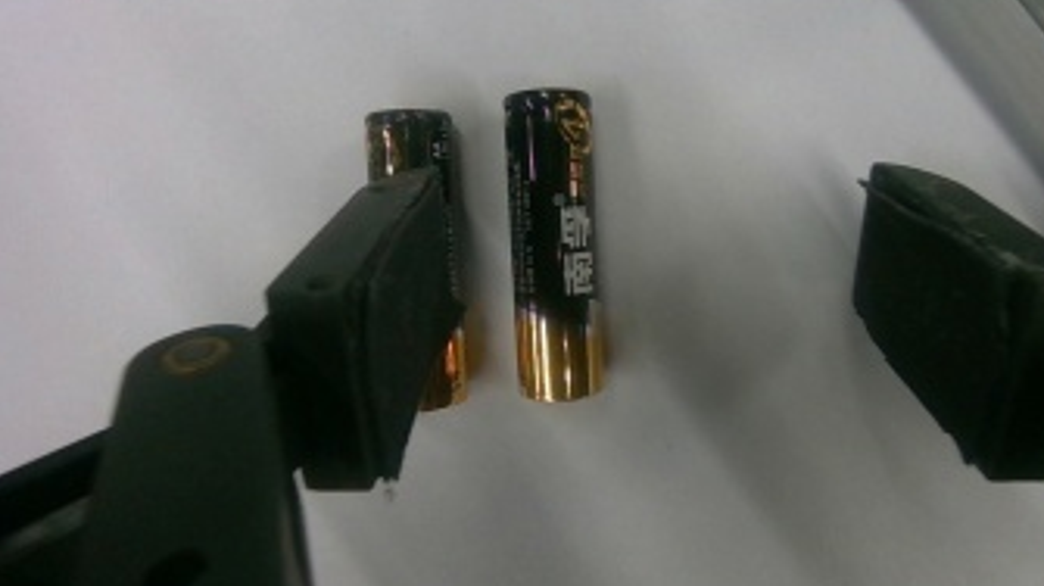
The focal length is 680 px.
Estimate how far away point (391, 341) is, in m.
0.07
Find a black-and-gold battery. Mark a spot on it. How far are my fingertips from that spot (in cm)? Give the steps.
Where the fingertips would meet: pixel (657, 266), depth ~ 11.2 cm
Black-and-gold battery: pixel (546, 113), depth ~ 10.4 cm
Forward = object depth - fingertip depth = 10.4 - 11.2 = -0.8 cm
Right of the fingertips ~ -1.8 cm
Down from the fingertips ~ -2.4 cm
Straight-line distance = sqrt(forward**2 + right**2 + down**2) = sqrt((-0.8)**2 + (-1.8)**2 + (-2.4)**2) = 3.1 cm
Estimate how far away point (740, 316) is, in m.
0.11
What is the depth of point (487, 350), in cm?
12.0
